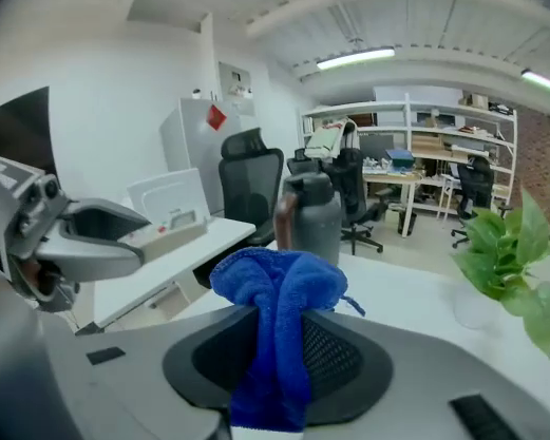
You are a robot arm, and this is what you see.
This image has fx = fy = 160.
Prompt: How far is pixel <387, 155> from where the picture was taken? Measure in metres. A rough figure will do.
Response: 1.93m

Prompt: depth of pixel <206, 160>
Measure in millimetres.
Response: 1089mm

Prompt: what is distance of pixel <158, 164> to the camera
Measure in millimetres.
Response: 1235mm

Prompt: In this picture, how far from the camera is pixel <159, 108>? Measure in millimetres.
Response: 1118mm

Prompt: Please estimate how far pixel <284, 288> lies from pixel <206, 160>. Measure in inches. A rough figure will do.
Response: 48in

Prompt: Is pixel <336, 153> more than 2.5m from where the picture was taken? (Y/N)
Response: N

